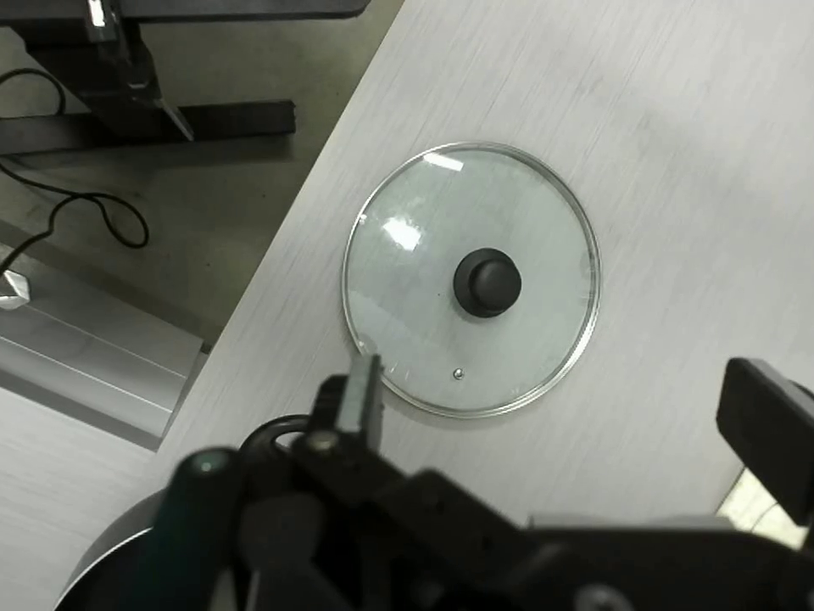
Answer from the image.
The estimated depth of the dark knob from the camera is 0.532 metres.
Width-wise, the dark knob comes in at 0.061 metres.
